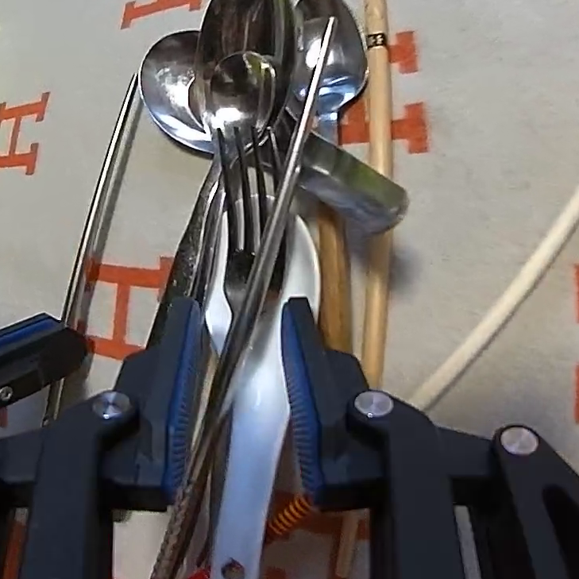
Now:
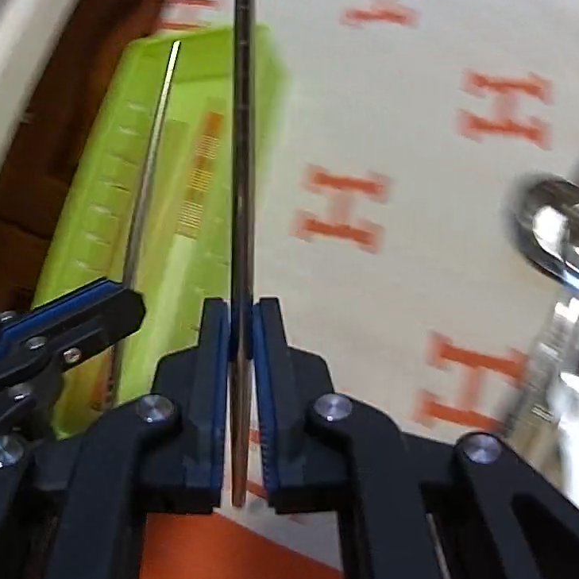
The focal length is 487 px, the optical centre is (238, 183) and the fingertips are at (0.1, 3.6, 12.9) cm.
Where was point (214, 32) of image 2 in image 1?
out of view
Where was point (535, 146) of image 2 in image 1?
[187, 10]
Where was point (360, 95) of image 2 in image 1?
[43, 22]
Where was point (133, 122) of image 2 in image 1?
out of view
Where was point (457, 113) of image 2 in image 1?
[119, 7]
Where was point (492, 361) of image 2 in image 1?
[138, 275]
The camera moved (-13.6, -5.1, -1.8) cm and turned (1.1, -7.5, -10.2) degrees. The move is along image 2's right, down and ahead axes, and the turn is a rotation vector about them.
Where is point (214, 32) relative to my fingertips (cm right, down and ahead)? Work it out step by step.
Match in image 1: out of view, so can't triangulate
Depth ≈ 31.4 cm
Right of the camera ≈ -1.6 cm
Down from the camera ≈ -10.1 cm
Offset = (right, down, depth) - fingertips = (-1.6, -10.1, 31.4) - (0.1, 3.6, 12.9) = (-1.7, -13.7, 18.5) cm
Between the fingers? no
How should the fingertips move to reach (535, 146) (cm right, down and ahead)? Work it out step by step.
Match in image 1: (187, 10)
Lens distortion: too large to triangulate
Depth ≈ 22.0 cm
Right of the camera ≈ 15.6 cm
Down from the camera ≈ -1.9 cm
Offset = (right, down, depth) - fingertips = (15.6, -1.9, 22.0) - (0.1, 3.6, 12.9) = (15.5, -5.5, 9.1) cm
Between the fingers? no
